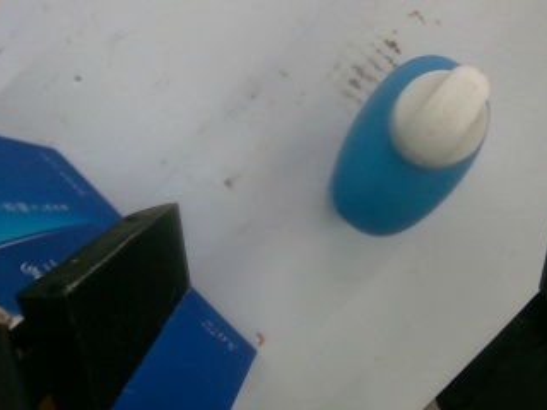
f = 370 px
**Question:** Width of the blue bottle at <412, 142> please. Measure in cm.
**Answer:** 4.8

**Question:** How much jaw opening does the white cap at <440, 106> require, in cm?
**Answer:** 3.2

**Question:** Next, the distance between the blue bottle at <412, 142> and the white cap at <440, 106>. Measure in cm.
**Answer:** 1.5

